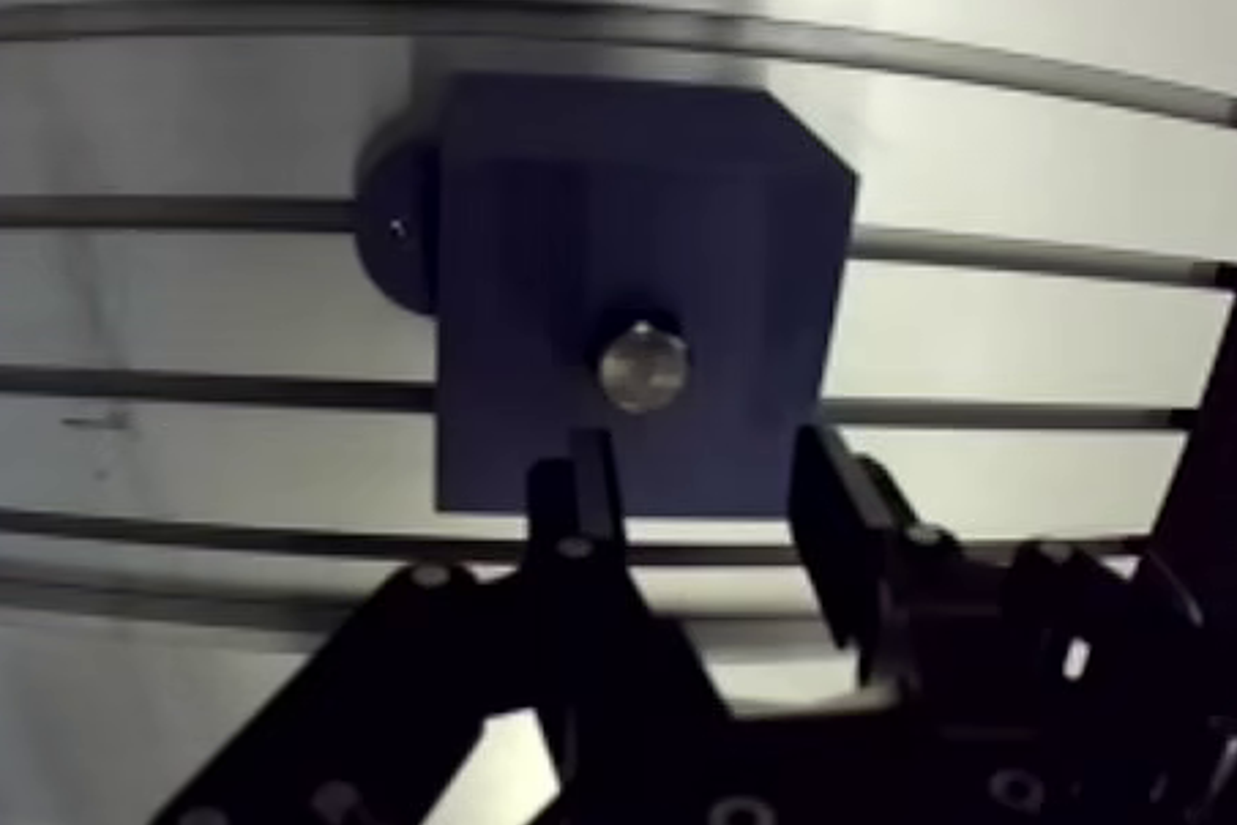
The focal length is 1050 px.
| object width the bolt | 1.7 centimeters |
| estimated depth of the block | 17.9 centimeters |
